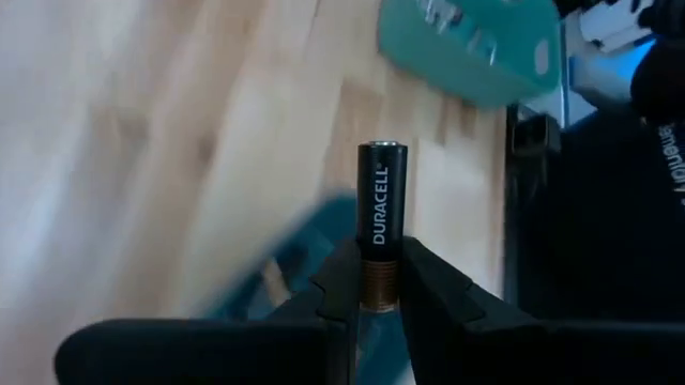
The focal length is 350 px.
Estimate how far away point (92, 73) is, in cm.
23.7
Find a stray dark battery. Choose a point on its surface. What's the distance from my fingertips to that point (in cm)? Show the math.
Where the fingertips would meet: at (377, 256), depth ≈ 11.0 cm
Stray dark battery: at (381, 166), depth ≈ 8.1 cm
Forward = object depth - fingertip depth = 8.1 - 11.0 = -2.9 cm
Right of the fingertips ≈ -0.2 cm
Down from the fingertips ≈ -2.6 cm
Distance = √(forward² + right² + down²) = √((-2.9)² + (-0.2)² + (-2.6)²) = 3.9 cm
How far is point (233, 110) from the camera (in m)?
0.280
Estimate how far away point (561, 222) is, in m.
0.440
